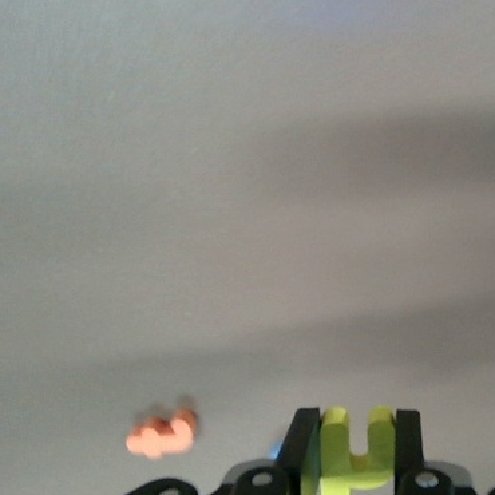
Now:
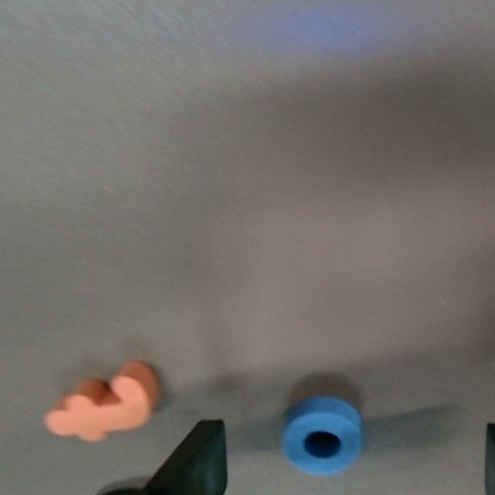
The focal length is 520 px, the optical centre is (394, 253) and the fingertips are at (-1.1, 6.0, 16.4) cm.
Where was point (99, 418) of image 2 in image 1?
[161, 443]
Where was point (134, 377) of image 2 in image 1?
[185, 420]
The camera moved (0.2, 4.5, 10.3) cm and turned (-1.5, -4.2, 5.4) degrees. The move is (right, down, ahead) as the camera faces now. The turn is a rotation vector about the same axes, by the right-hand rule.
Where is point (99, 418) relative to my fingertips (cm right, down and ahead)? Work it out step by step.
Match in image 1: (161, 443)
Lens distortion: small
With the camera's turn undone = (161, 443) rotated by (1.5, 4.2, -5.4) degrees = (225, 441)
Disparity in x = 225 - 99 = 126 px
Pixels from centre = 225 - 394 = -169 px
Depth = (focal length * move right - pixels from centre * move ahead) / disparity = (520 * 0.2 - (-169) * 10.3) / 126 = (104 - (-1740.7)) / 126 = 1844.7 / 126 = 14.6 cm
Right of the camera = (x - centre x) * depth / focal length = (99 - 394) * 14.6 / 520 = -8.3 cm
Down from the camera = (y - centre y) * depth / focal length = (418 - 253) * 14.6 / 520 = 4.6 cm
Offset = (right, down, depth) - fingertips = (-8.3, 4.6, 14.6) - (-1.1, 6.0, 16.4) = (-7.2, -1.4, -1.8) cm
If I closed now, would that point be between the fingertips? no
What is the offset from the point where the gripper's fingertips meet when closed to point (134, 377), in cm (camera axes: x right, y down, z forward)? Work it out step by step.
Match in image 1: (185, 420)
Lens distortion: small
With the camera's turn undone = (185, 420) rotated by (1.5, 4.2, -5.4) degrees = (245, 418)
Disparity in x = 245 - 134 = 111 px
Pixels from centre = 245 - 394 = -149 px
Depth = (focal length * move right - pixels from centre * move ahead) / disparity = (520 * 0.2 - (-149) * 10.3) / 111 = (104 - (-1534.7)) / 111 = 1638.7 / 111 = 14.8 cm
Right of the camera = (x - centre x) * depth / focal length = (134 - 394) * 14.8 / 520 = -7.4 cm
Down from the camera = (y - centre y) * depth / focal length = (377 - 253) * 14.8 / 520 = 3.5 cm
Offset = (right, down, depth) - fingertips = (-7.4, 3.5, 14.8) - (-1.1, 6.0, 16.4) = (-6.3, -2.5, -1.6) cm
If I closed now, would that point be between the fingertips? no
